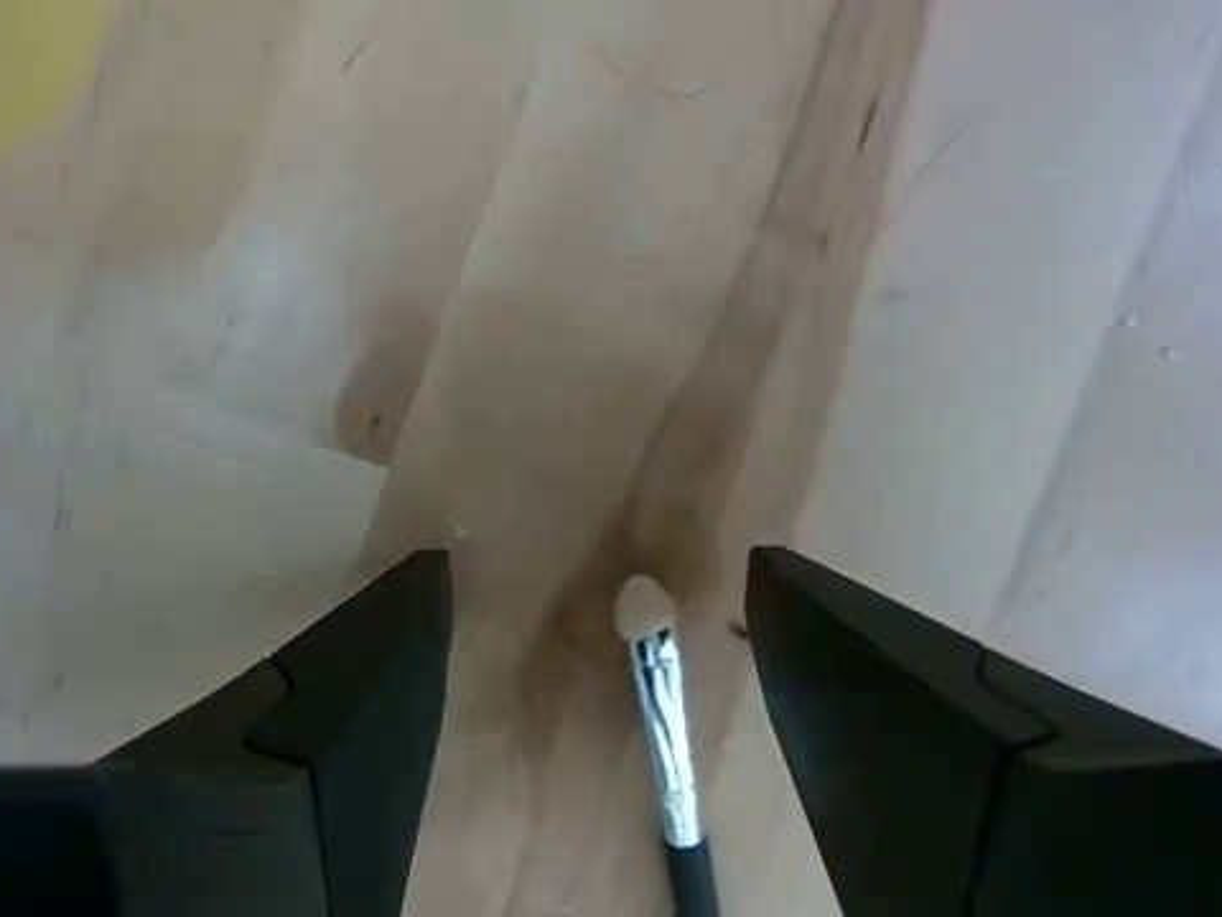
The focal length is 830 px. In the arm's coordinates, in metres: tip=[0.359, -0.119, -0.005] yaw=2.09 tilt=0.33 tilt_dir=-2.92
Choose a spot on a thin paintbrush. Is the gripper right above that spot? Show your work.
Thin paintbrush: at (663, 742)
Where the gripper would land: (609, 582)
Gap right in the image ≈ 0.008 m
Gap up in the image ≈ -0.023 m
Image right, in the arm's axes = (cos(yaw), sin(yaw)) = (cos(2.09), sin(2.09)) = (-0.496, 0.868)
Image up, in the arm's axes = (-sin(yaw), cos(yaw)) = (-0.868, -0.496)
Move = gap right × image right + gap up × image up = 0.008 × (-0.496, 0.868) + (-0.023) × (-0.868, -0.496) = (0.016, 0.018) m
New position = tip + move = (0.359, -0.119) + (0.016, 0.018) = (0.375, -0.101) m
Distance to move = √(0.016² + 0.018²) = 0.024 m
Lined up (within 0.02 m)? 0.024 ≥ 0.02, so no
